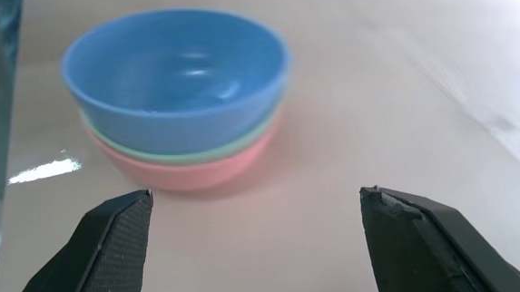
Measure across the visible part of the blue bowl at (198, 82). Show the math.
True span ≈ 13.3 cm
Edge pixels: (66, 82), (284, 82)
Span in the image = 284 - 66 = 218 px
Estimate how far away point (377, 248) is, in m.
0.088
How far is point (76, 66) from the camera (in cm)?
23.0
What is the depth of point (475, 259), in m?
0.063
